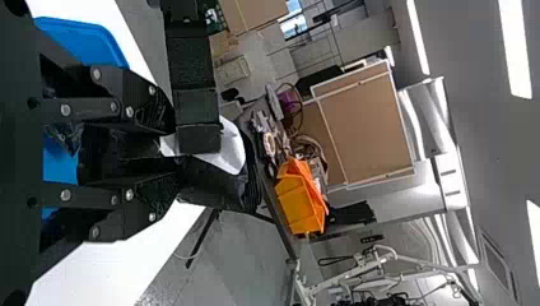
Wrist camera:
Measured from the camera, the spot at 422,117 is 3.95 m away.
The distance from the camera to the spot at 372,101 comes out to 3.25 m.
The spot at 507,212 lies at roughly 3.51 m from the camera.
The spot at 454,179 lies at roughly 4.20 m from the camera.
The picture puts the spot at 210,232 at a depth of 2.09 m.
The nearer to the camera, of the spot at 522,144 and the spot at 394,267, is the spot at 522,144.
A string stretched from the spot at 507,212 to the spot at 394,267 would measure 1.91 m.
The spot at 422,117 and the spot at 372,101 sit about 1.20 m from each other.
